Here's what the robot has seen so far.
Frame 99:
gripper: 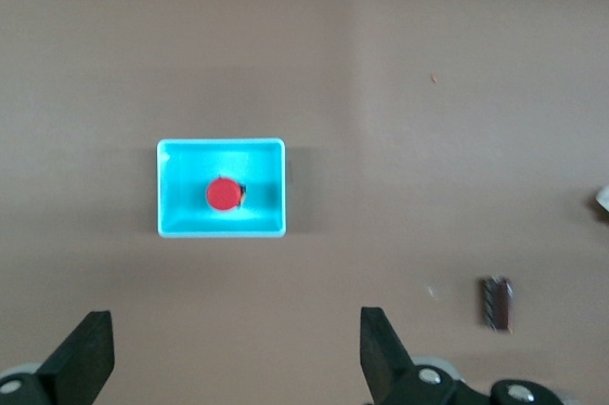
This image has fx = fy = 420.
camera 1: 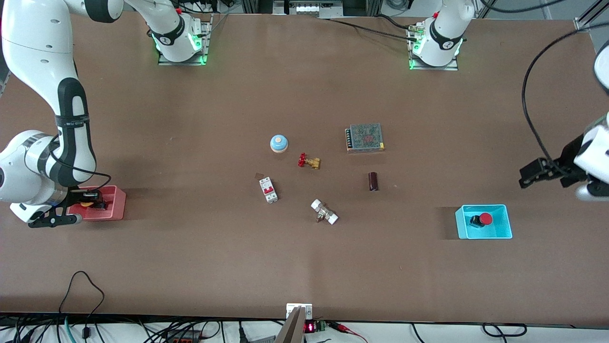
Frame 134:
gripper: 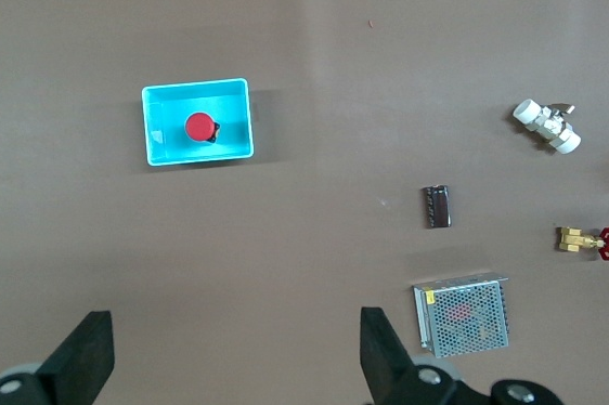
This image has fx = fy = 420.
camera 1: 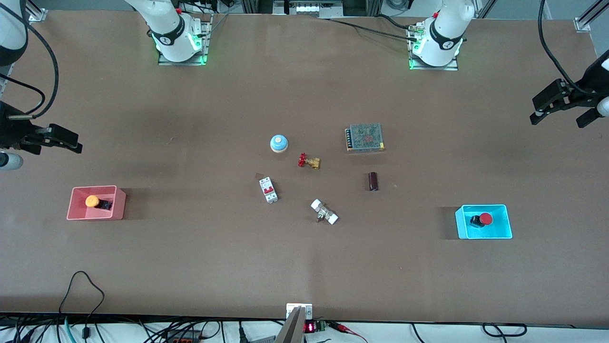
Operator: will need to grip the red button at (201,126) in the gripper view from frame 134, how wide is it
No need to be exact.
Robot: 4cm.
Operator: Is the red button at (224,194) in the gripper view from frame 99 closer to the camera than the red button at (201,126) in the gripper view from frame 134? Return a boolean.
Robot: True
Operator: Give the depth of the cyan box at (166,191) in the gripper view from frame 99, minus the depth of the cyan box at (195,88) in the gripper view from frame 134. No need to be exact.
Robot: -10cm.
